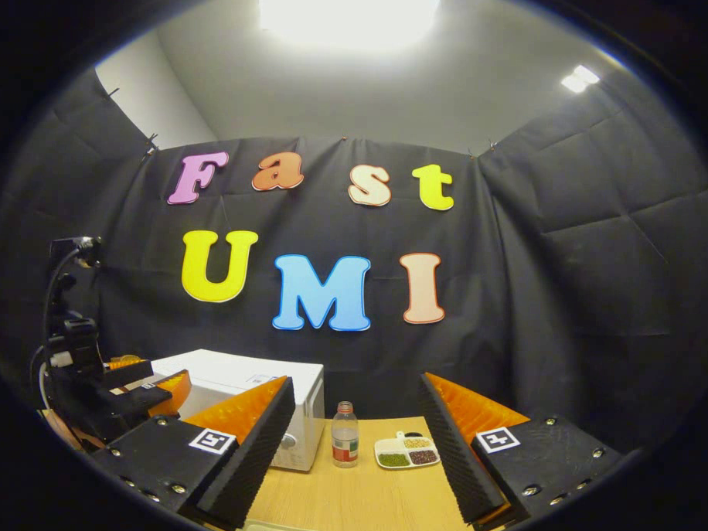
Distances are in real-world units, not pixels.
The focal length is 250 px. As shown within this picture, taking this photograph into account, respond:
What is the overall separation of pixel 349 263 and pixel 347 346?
34.5 cm

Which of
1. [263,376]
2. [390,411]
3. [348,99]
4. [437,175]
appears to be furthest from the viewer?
[348,99]

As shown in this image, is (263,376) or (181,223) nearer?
(263,376)

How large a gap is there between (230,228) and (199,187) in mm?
353

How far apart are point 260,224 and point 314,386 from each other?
744 millimetres

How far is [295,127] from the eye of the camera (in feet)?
8.045

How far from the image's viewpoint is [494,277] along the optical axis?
0.832 metres

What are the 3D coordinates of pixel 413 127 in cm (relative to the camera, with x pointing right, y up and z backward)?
(69.4, 185.2, -243.9)

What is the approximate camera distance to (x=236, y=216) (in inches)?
37.71

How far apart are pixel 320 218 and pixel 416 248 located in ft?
1.318

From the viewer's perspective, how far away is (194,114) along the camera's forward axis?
1932 mm

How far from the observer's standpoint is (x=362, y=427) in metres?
0.628

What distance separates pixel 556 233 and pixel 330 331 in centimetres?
86.3

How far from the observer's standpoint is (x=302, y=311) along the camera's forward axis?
876 millimetres

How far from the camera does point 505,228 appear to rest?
2.703 feet

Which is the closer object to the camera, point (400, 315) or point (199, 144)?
point (400, 315)

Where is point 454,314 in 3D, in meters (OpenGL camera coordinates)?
(0.374, -0.204, -0.857)

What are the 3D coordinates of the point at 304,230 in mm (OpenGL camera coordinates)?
(-192, 156, -951)

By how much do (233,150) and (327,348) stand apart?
3.934 ft

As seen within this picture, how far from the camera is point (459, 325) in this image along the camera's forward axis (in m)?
0.843

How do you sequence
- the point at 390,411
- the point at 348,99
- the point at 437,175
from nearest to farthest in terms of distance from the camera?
the point at 390,411
the point at 437,175
the point at 348,99

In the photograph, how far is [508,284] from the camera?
78.6 centimetres
